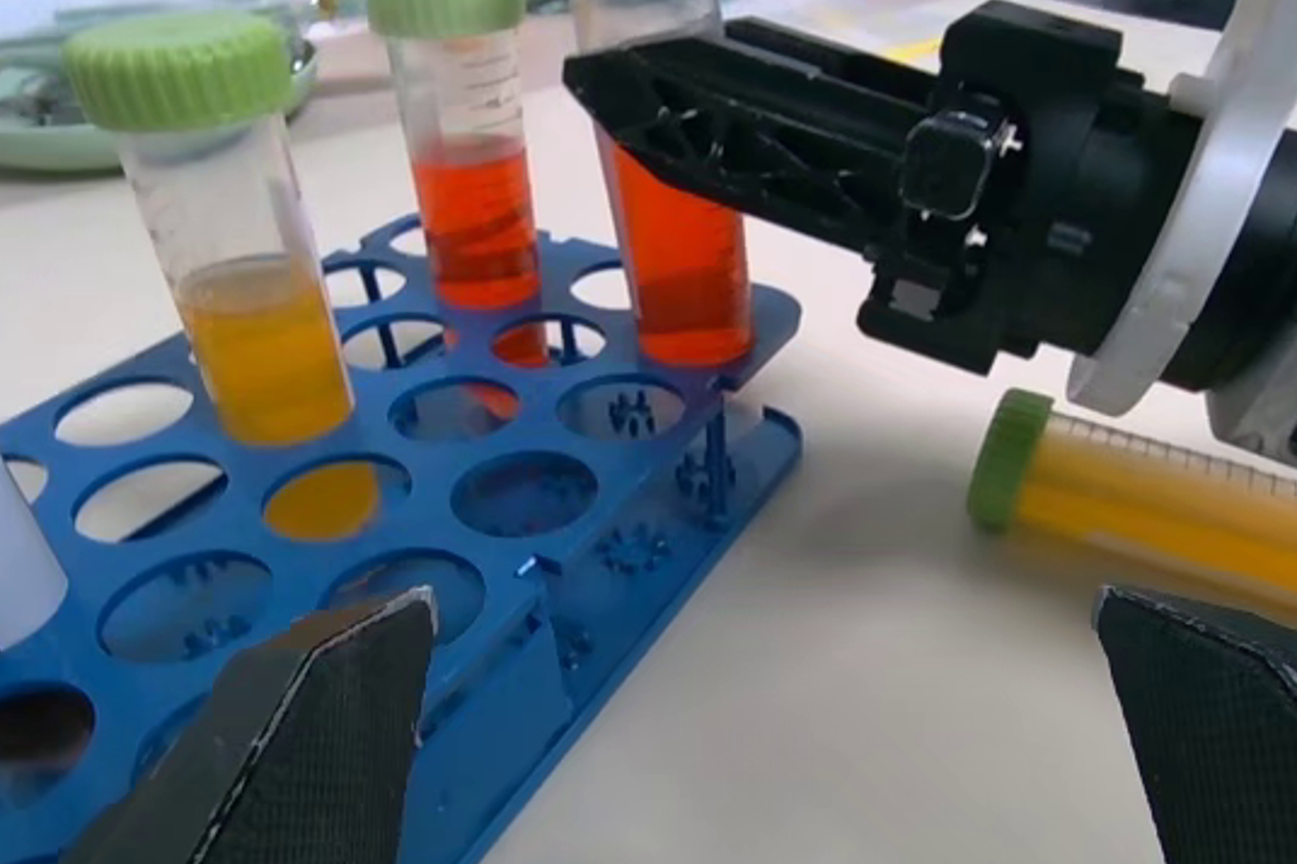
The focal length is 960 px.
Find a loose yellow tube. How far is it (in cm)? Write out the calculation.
Location: (1213, 519)
Edge pixels: (1203, 579), (1236, 465)
Apparent span = √((1236 - 1203)² + (579 - 465)²) = 119 px
Actual span ≈ 2.8 cm
Depth = focal length · actual span / apparent span = 960 · 2.8 / 119 = 22.6 cm
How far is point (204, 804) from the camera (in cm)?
6.1
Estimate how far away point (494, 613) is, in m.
0.154
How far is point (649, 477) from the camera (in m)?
0.186
